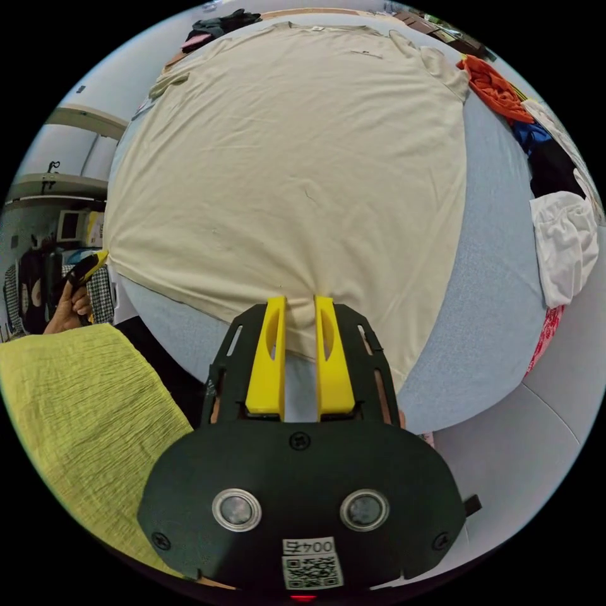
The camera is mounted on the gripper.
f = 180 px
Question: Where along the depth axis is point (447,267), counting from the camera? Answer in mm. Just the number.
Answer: 186

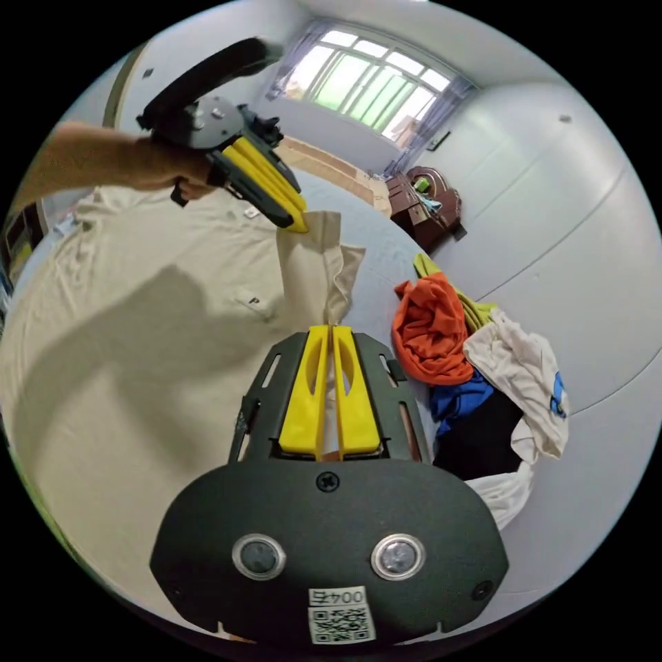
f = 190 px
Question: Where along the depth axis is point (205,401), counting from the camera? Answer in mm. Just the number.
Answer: 215

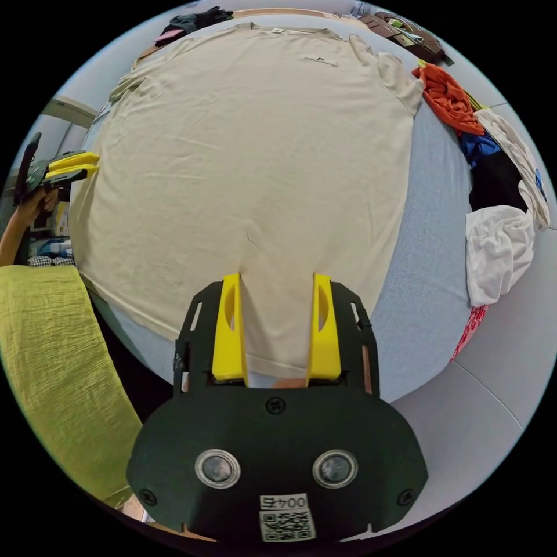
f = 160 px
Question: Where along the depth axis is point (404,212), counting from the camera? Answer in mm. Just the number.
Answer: 200

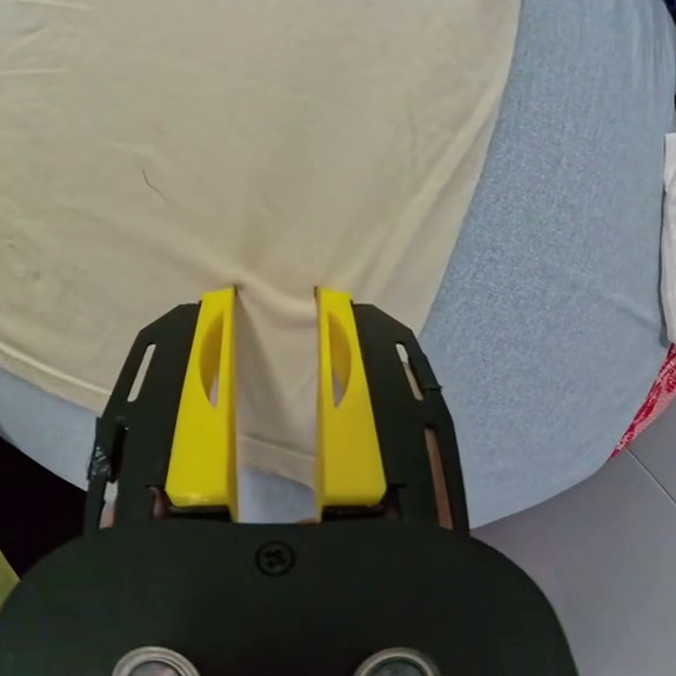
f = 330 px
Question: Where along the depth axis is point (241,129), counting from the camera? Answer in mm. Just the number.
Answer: 165

